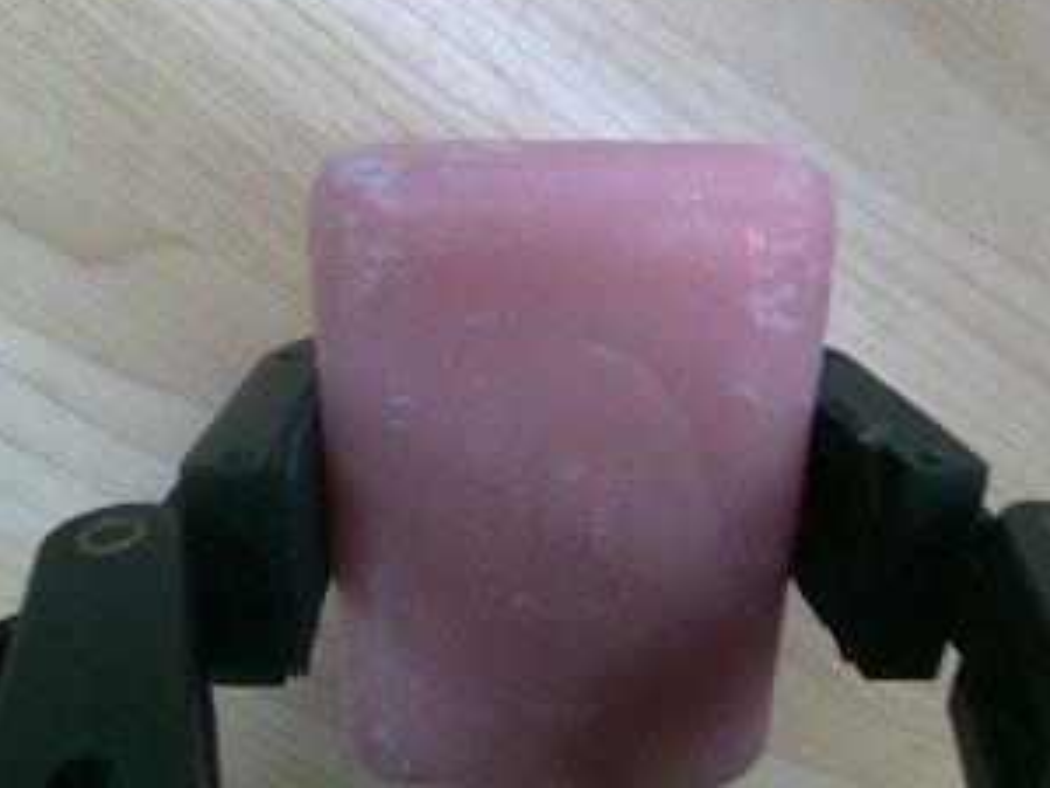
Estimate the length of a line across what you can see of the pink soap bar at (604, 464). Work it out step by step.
Physical size ≈ 4.9 cm
Endpoints: (330, 464), (803, 464)
Size in the image = 803 - 330 = 473 px
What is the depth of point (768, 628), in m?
0.084
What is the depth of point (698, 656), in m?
0.082
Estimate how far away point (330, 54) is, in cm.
11.6
